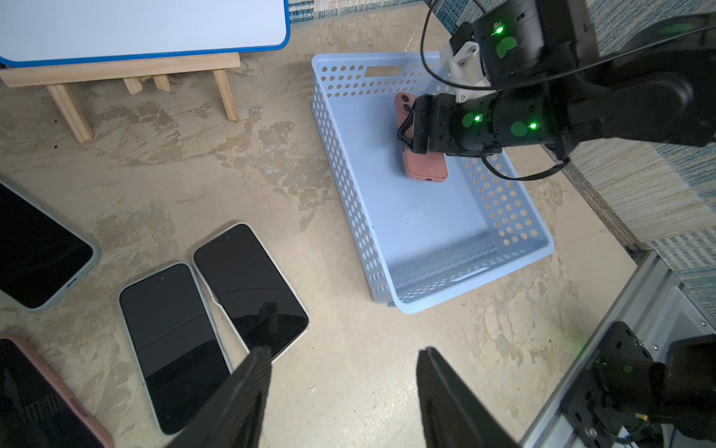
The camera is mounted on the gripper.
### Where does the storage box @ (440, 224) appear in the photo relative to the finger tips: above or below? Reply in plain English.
The storage box @ (440, 224) appears above the finger tips in the photo.

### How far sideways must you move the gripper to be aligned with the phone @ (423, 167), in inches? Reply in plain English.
The arm's lateral step to align the jaws with the phone @ (423, 167) is 4.6 inches to the right.

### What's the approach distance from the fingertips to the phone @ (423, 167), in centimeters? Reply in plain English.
Along the tool axis, the phone @ (423, 167) sits beyond the tool tip by 30.9 centimeters.

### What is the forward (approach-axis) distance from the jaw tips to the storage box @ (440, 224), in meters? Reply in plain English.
To be level with the storage box @ (440, 224), the gripper must still advance 0.284 meters.

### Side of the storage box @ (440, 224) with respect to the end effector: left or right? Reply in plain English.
The lateral correction needed for the storage box @ (440, 224) is to the right.

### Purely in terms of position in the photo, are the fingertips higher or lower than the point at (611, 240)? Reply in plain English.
The fingertips are lower in the photo.

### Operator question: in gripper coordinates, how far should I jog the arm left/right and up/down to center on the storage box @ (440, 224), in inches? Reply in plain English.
The sideways and vertical offset from the gripper's axis to the storage box @ (440, 224) is 5.8 inches to the right and 3.9 inches down.

